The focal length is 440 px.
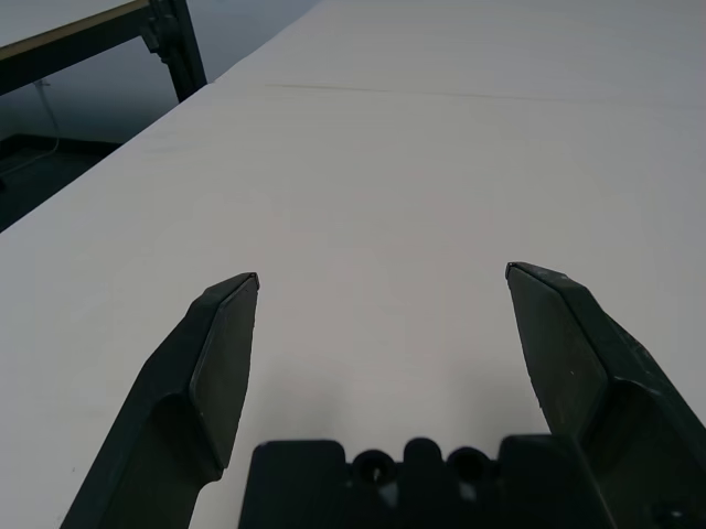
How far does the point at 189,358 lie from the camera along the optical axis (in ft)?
0.273

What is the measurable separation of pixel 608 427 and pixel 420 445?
0.039 metres

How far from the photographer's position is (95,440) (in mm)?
166

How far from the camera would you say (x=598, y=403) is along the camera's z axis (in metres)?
0.078

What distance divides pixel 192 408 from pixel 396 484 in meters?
0.039

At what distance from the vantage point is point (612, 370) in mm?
76

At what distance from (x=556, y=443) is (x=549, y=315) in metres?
0.042

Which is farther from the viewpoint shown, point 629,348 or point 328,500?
point 629,348

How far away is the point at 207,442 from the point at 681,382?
19.1 centimetres

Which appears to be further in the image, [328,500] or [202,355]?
[202,355]

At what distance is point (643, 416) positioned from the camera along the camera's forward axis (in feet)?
0.237

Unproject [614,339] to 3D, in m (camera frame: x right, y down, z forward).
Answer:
(0.049, 0.014, 0.082)

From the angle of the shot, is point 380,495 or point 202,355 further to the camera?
point 202,355

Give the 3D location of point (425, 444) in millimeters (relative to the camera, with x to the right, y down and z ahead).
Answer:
(10, 27, 66)

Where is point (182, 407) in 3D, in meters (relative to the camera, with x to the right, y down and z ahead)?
(-0.031, 0.025, 0.077)

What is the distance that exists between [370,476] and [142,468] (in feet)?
0.119

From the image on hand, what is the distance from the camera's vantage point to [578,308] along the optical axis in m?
0.092

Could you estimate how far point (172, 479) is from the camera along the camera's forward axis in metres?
0.077

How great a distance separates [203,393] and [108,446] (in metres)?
0.017

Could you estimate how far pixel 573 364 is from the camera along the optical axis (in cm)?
8.8

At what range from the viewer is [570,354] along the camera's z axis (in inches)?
3.53
